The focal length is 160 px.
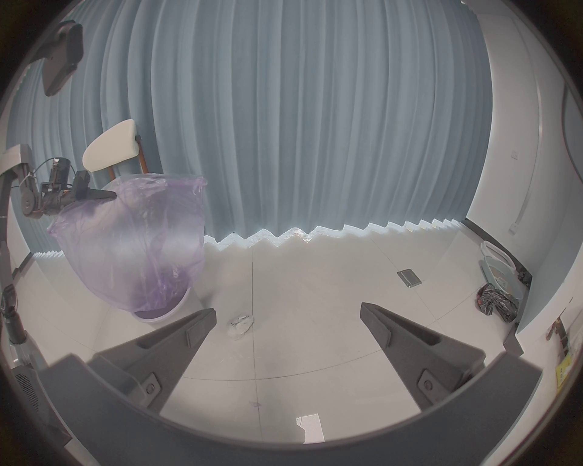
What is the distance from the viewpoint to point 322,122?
0.65 meters

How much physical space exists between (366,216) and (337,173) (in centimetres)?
37.6

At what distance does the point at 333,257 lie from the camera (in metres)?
0.83

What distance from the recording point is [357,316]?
55.4cm

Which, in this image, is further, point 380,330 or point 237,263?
point 237,263

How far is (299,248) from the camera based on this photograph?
2.964 feet

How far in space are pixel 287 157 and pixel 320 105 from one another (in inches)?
11.75

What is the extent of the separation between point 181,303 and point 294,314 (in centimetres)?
40.2

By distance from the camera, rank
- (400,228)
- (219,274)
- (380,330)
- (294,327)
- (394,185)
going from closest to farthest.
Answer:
(380,330) → (294,327) → (219,274) → (394,185) → (400,228)

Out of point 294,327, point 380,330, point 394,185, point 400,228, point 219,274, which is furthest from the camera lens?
point 400,228

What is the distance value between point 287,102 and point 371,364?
1.09 m

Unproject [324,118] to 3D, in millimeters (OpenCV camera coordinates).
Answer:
(161, -545, 637)

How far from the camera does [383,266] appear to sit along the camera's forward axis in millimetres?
761

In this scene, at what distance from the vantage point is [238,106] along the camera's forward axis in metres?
0.56

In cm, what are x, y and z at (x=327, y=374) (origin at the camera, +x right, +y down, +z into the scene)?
(11.7, 44.8, 38.8)

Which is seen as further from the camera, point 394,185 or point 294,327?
point 394,185

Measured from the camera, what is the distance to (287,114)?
0.62 meters

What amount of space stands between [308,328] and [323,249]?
460mm

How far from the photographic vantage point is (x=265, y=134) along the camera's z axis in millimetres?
677

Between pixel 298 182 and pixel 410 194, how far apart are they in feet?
2.63

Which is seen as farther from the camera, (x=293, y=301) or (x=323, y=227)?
(x=323, y=227)

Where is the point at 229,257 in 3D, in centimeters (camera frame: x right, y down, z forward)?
(-34.4, 13.4, 84.0)

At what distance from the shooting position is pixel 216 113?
598mm
